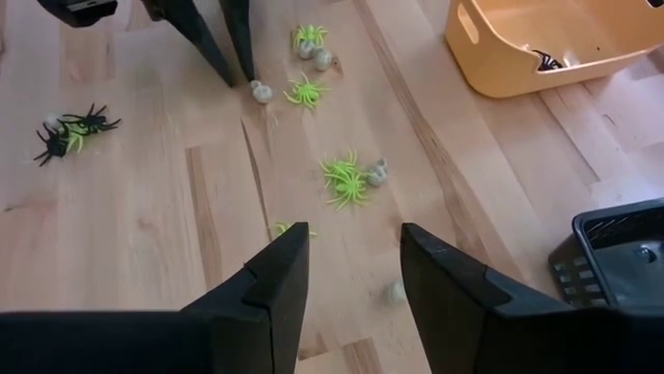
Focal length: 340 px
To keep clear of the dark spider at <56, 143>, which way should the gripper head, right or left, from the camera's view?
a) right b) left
a
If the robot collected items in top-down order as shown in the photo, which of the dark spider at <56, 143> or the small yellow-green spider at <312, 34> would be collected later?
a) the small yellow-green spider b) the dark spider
b
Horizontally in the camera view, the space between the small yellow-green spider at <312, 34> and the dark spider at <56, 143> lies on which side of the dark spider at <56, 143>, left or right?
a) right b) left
a
